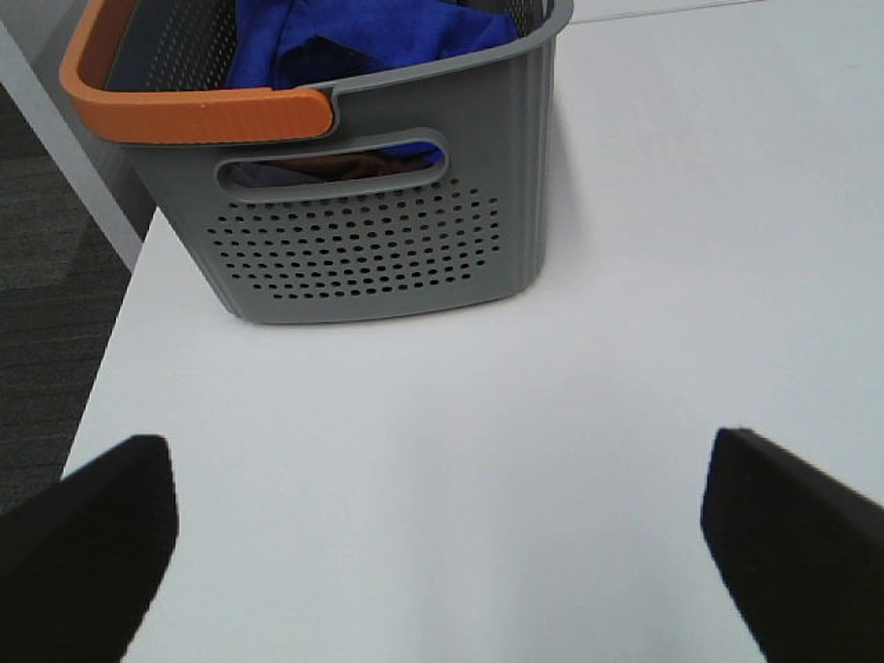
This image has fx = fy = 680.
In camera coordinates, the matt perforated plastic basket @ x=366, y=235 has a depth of 0.392 m.
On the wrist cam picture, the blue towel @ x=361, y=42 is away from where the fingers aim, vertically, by 0.072 m up.
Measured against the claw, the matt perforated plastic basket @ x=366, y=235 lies left.
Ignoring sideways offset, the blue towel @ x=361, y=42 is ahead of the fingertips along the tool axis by 0.404 m.
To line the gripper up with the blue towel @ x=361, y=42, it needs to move 0.048 m to the left.
